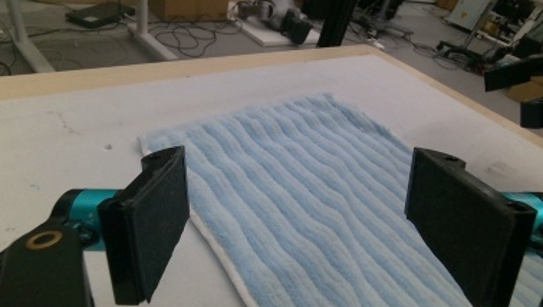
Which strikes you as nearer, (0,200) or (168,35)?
(0,200)

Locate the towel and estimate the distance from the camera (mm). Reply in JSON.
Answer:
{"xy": [308, 187], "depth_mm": 271}

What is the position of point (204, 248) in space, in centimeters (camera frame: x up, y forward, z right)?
(-6.2, 20.3, -4.4)

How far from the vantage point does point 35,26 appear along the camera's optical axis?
1.648 m

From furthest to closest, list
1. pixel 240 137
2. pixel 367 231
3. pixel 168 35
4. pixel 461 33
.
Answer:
pixel 461 33
pixel 168 35
pixel 240 137
pixel 367 231

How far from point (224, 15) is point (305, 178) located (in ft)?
7.631

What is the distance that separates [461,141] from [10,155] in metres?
0.475

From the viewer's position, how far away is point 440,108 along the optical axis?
1.562ft

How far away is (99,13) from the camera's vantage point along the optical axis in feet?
6.137

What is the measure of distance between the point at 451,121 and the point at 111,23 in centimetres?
204.2

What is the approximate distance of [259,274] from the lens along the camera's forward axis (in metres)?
0.199

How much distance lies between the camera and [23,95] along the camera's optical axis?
11.49 inches

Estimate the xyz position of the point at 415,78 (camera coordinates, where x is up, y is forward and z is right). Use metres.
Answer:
(0.134, 0.554, 0.256)

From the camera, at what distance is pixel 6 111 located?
0.839 feet

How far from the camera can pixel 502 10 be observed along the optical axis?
3.263 meters

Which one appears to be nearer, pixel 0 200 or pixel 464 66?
pixel 0 200

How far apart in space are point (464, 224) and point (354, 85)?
0.411m

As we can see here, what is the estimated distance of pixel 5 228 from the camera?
18.2cm
